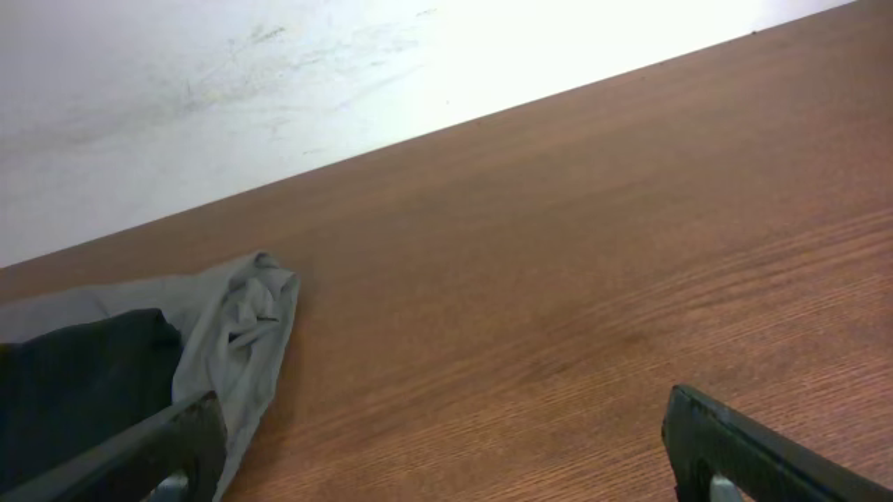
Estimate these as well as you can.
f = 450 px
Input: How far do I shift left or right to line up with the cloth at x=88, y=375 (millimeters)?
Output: Left: 212 millimeters
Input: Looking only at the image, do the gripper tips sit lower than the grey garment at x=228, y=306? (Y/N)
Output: Y
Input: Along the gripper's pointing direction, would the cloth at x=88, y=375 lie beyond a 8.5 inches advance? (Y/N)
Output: N
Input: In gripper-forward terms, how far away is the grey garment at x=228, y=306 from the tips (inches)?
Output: Approx. 8 inches
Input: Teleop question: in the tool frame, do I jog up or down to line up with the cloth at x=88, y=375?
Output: Down
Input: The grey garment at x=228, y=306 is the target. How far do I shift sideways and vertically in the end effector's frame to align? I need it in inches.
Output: Left: 6 inches / down: 4 inches
